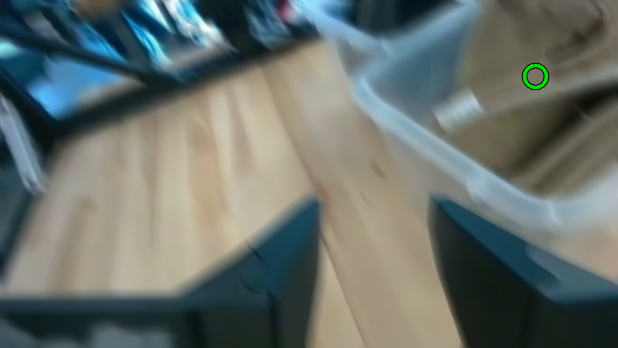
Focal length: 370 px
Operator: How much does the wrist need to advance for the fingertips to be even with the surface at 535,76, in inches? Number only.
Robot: 5.7
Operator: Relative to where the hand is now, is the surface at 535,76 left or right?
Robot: right
